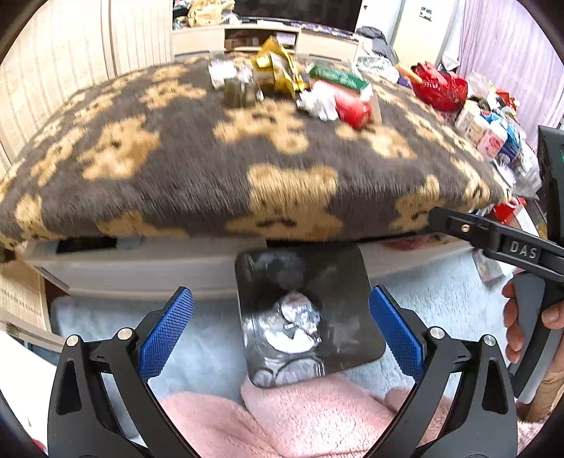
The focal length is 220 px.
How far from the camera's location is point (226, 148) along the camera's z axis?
18.8 cm

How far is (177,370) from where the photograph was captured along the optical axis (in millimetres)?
370

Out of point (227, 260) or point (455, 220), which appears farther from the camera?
point (227, 260)

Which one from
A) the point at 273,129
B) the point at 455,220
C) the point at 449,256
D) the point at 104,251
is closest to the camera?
the point at 455,220

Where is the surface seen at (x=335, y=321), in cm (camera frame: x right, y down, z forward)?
(10.4, 18.6, 39.1)

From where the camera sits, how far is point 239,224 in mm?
204

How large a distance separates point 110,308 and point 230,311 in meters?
0.34

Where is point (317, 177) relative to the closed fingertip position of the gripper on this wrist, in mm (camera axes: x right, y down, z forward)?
(31, -78, 54)

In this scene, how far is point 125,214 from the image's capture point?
156 millimetres

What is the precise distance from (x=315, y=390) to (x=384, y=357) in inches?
11.32

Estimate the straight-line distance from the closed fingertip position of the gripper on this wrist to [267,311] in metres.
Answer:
0.37

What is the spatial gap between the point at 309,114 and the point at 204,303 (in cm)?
45.3

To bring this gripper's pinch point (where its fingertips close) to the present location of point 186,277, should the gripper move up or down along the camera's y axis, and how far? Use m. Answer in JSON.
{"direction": "down", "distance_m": 0.056}

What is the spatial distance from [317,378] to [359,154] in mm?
342

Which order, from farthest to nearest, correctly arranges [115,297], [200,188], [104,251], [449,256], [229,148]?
[449,256] > [115,297] > [104,251] > [229,148] > [200,188]

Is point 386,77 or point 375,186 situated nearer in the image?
point 375,186

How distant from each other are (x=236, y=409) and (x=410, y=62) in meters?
2.35

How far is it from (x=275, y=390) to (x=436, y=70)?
987mm

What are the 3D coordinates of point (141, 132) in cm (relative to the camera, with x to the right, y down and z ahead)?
(-16.4, -11.0, 19.5)

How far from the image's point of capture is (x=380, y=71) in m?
1.26

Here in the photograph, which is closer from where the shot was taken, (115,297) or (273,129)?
(273,129)

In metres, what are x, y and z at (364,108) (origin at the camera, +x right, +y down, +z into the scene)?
(0.103, -0.149, 0.231)

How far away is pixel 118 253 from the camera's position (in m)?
0.27

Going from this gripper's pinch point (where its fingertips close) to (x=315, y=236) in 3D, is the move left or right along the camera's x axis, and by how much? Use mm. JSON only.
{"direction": "right", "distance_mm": 39}

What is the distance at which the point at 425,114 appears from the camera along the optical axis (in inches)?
14.58

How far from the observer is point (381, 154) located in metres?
0.22

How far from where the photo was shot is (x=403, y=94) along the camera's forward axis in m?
0.45
